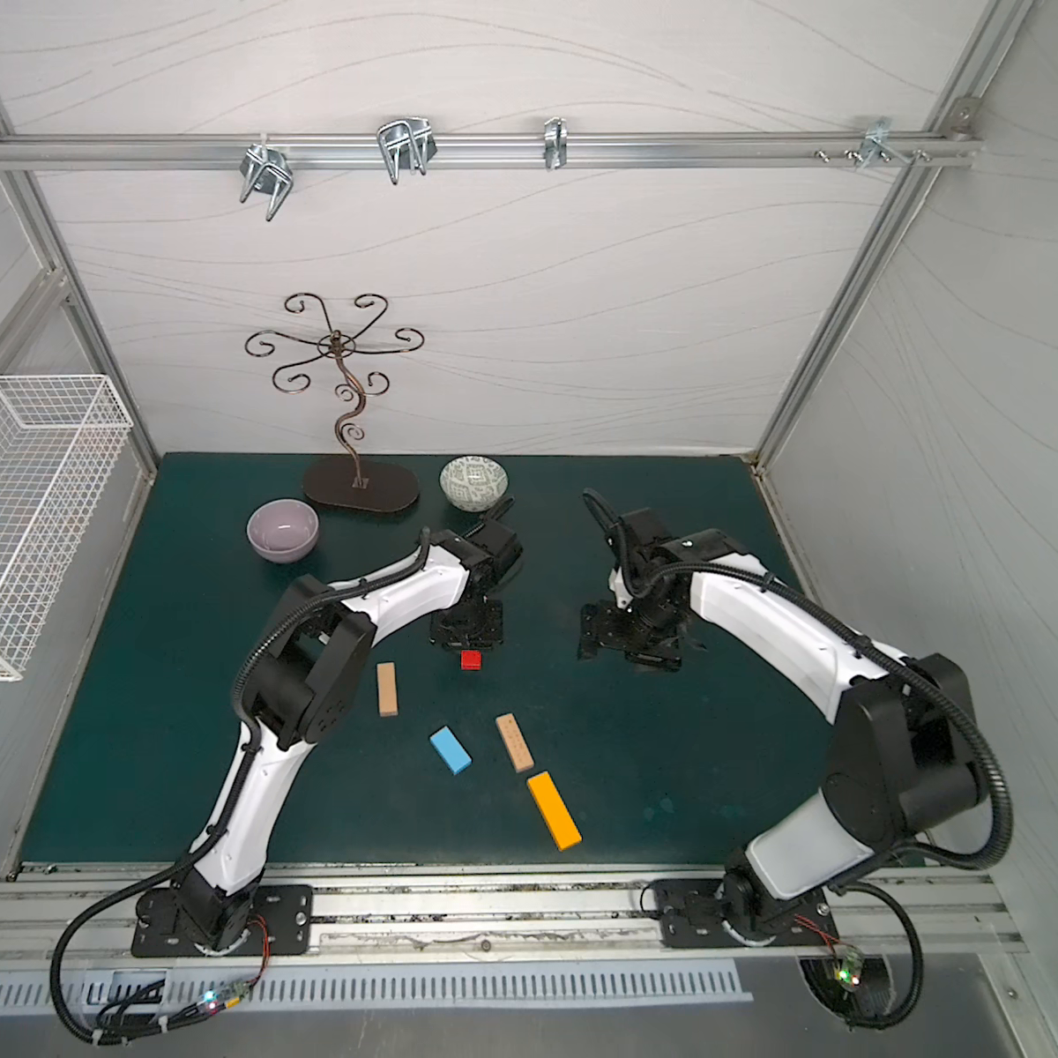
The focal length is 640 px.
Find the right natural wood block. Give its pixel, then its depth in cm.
(521, 759), 86.4 cm
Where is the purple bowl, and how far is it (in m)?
(283, 529), 1.091 m
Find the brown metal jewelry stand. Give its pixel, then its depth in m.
(385, 487), 1.179 m
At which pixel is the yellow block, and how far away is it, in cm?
(564, 833), 80.8 cm
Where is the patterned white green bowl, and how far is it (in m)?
(472, 483), 1.189 m
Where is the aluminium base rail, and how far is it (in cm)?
(383, 916), 76.4 cm
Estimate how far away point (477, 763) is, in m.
0.872
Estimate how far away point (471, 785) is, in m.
0.857
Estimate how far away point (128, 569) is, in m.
1.092
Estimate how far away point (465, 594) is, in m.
0.731
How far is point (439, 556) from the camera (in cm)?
72.4
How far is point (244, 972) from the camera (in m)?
0.715
